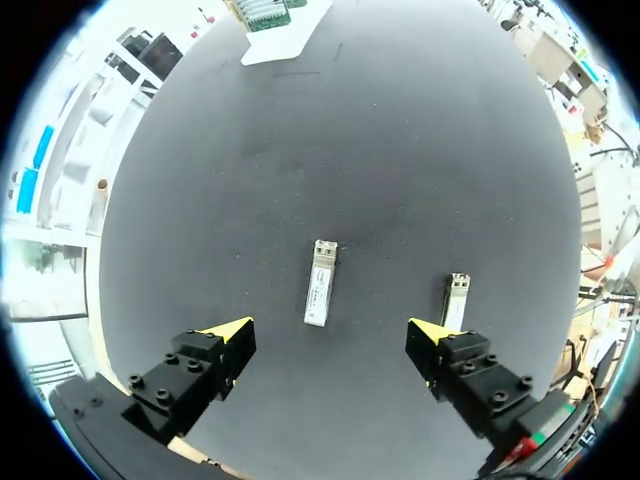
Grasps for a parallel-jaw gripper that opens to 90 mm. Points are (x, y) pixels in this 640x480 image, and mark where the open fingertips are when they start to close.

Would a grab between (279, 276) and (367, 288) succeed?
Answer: Yes

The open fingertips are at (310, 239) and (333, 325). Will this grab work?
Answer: No

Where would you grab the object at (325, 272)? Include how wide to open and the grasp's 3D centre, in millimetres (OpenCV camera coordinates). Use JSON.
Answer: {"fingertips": [[295, 278], [348, 288]], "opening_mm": 37, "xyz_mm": [-6, 26, 139]}

